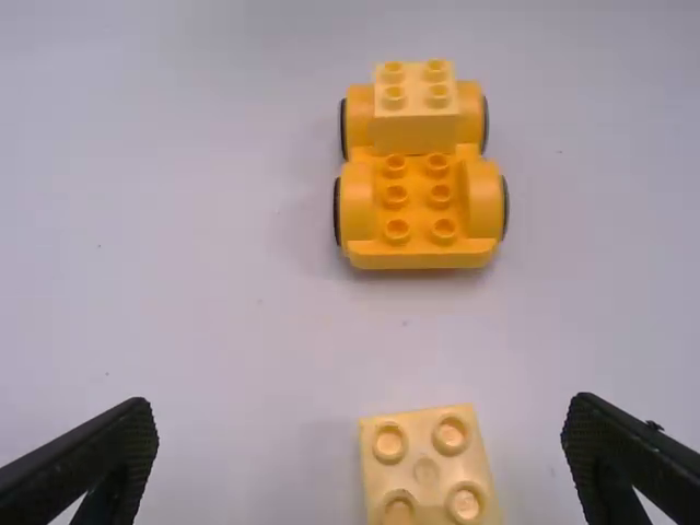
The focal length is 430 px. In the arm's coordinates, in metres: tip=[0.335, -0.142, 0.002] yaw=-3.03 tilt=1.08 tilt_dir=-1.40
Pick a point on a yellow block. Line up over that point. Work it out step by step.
Yellow block: at (427, 475)
Where the gripper would land: (369, 439)
Offset right in the image ≈ 0.013 m
Offset up in the image ≈ -0.009 m
Image right, in the arm's axes = (cos(yaw), sin(yaw)) = (cos(-3.03), sin(-3.03)) = (-0.994, -0.111)
Image up, in the arm's axes = (-sin(yaw), cos(yaw)) = (0.111, -0.994)
Move = offset right × image right + offset up × image up = 0.013 × (-0.994, -0.111) + (-0.009) × (0.111, -0.994) = (-0.014, 0.008) m
Target = tip + move = (0.335, -0.142) + (-0.014, 0.008) = (0.321, -0.134) m
Distance to move = √((-0.014)² + 0.008²) = 0.016 m
Lined up to begin with (within 0.02 m)? 0.016 < 0.02, so yes
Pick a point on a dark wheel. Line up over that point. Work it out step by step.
Dark wheel: at (343, 147)
Where the gripper would land: (369, 439)
Offset right in the image ≈ -0.009 m
Offset up in the image ≈ 0.123 m
Image right, in the arm's axes = (cos(yaw), sin(yaw)) = (cos(-3.03), sin(-3.03)) = (-0.994, -0.111)
Image up, in the arm's axes = (-sin(yaw), cos(yaw)) = (0.111, -0.994)
Move = offset right × image right + offset up × image up = -0.009 × (-0.994, -0.111) + 0.123 × (0.111, -0.994) = (0.023, -0.121) m
Target = tip + move = (0.335, -0.142) + (0.023, -0.121) = (0.358, -0.263) m
Distance to move = √(0.023² + (-0.121)²) = 0.123 m
Lined up to begin with (within 0.02 m)? 0.123 ≥ 0.02, so no
